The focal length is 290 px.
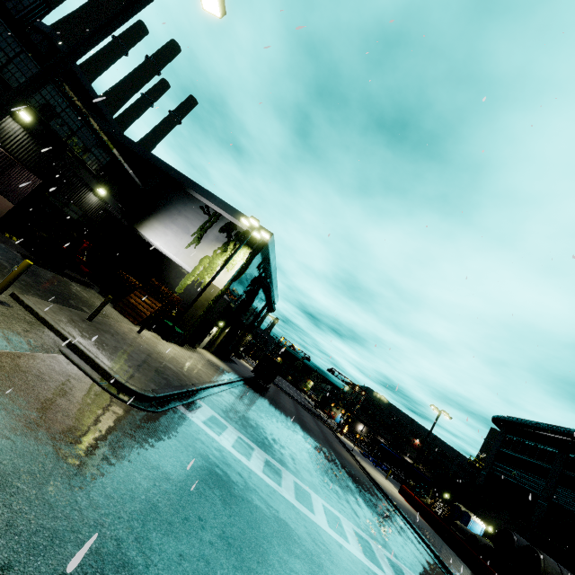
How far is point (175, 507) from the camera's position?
545cm

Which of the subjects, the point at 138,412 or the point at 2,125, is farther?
the point at 2,125

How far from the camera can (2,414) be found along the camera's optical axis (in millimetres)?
4645

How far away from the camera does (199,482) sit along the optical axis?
6.81 m

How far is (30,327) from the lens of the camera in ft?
25.5

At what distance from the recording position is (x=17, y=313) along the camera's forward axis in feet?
26.4

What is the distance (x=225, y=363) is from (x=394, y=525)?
63.7ft

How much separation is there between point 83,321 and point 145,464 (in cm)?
718

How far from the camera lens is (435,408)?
1281 inches

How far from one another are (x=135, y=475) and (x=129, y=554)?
169cm

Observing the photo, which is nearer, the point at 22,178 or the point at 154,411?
the point at 154,411

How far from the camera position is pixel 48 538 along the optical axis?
11.3 ft

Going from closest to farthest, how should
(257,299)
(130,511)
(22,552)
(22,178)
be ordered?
(22,552), (130,511), (22,178), (257,299)

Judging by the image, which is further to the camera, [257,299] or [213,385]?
[257,299]

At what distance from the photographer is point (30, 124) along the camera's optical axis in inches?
548

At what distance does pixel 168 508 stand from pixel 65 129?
18.9 meters

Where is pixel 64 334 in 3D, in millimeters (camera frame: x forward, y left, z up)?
(8445, 6558, -1386)

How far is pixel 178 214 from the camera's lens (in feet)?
76.8

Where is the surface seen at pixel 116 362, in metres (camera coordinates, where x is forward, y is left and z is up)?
(9.29, 5.53, -2.42)

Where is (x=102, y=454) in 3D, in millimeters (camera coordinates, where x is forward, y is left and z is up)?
(5410, 3474, -3136)

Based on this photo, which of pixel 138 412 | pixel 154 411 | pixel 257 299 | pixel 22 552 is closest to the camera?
pixel 22 552

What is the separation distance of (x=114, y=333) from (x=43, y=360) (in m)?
5.36

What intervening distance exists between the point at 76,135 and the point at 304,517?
834 inches
